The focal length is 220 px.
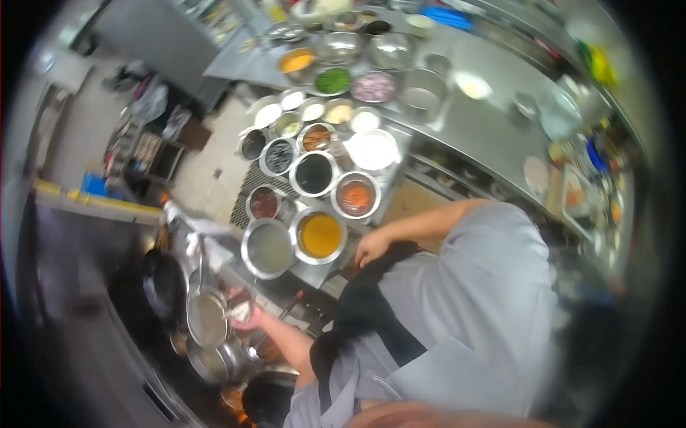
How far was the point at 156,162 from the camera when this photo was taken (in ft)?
5.13

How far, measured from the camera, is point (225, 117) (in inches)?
75.28

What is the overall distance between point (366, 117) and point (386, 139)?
14.4cm

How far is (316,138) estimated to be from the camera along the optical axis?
83.8 cm

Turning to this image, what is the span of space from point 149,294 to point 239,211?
1.03m

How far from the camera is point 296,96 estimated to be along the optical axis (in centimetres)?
85.9

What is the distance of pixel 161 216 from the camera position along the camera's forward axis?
100.8cm

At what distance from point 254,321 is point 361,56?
110.3 centimetres

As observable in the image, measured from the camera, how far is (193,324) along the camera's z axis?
71.6cm

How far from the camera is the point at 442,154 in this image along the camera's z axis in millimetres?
963

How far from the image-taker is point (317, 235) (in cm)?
102.2

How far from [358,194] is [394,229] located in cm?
22.7

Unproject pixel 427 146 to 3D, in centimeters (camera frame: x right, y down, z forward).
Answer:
(45.4, -28.0, 97.1)

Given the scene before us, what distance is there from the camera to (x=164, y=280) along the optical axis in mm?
931

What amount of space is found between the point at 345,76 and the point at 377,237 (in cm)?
63.6

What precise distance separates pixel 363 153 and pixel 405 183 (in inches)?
45.35

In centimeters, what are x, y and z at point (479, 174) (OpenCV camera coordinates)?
(72.8, -14.9, 91.5)

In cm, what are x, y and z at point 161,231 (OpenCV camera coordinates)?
(-104.9, 16.4, 102.6)
